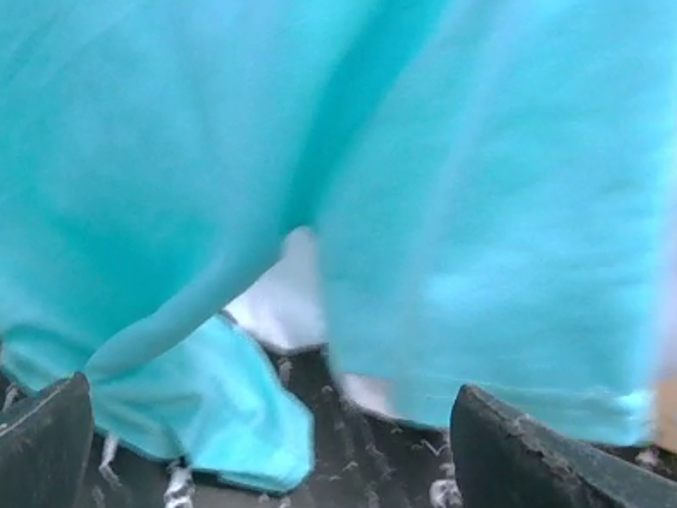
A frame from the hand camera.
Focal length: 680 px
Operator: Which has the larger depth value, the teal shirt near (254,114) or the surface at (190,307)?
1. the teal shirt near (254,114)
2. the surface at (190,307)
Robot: 2. the surface at (190,307)
